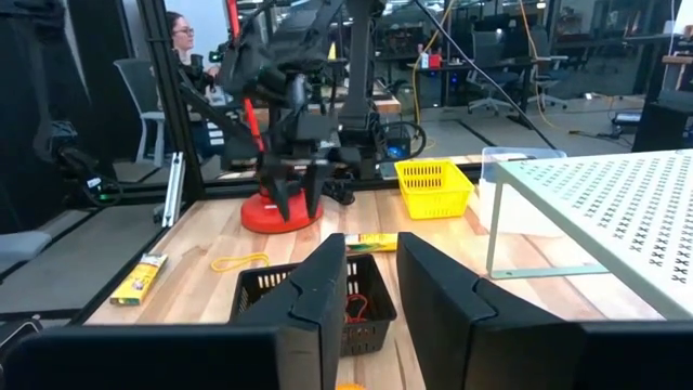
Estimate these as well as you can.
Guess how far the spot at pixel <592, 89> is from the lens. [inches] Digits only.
154.9
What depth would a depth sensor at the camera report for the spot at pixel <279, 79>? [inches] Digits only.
17.9
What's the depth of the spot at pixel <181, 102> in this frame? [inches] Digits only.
26.5
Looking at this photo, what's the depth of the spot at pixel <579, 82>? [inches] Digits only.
154.9
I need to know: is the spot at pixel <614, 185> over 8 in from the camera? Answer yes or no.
yes
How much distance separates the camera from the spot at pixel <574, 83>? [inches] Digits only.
155.6
